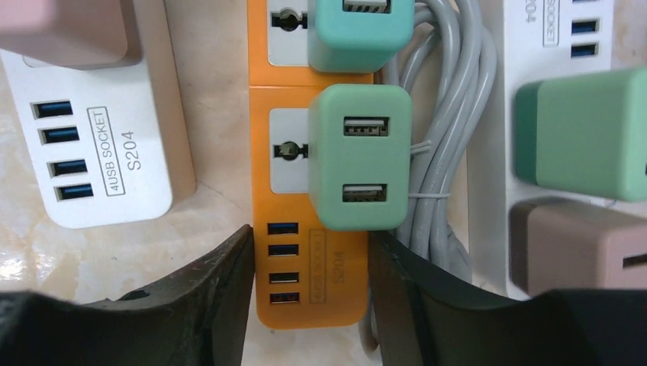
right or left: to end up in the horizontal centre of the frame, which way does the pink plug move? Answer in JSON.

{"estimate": "right"}

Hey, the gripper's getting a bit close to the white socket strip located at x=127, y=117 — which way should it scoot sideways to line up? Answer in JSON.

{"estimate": "left"}

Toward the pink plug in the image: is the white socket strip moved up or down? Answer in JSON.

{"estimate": "up"}

